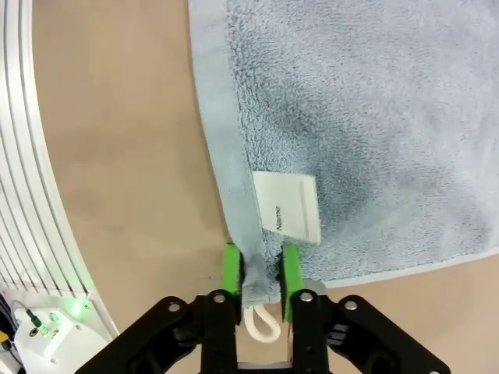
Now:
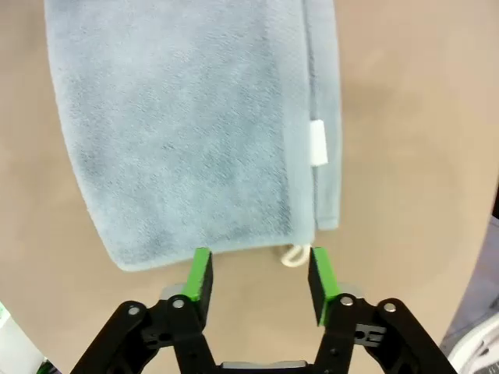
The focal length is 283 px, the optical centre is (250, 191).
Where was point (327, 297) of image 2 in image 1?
on the gripper
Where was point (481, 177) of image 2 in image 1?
out of view
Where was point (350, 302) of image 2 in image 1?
on the gripper
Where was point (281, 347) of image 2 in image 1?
[456, 357]
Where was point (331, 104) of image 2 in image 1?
out of view
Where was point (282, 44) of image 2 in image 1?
out of view
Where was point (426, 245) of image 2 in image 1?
out of view
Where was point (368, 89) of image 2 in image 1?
out of view
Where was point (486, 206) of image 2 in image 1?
out of view
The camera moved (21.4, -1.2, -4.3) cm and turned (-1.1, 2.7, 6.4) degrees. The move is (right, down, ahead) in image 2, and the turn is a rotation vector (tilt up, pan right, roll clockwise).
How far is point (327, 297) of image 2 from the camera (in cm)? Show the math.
In image 1: it moves with the camera, so can't triangulate
Depth: about 10.3 cm
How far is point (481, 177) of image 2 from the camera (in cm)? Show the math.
In image 1: out of view, so can't triangulate
Depth: about 21.7 cm
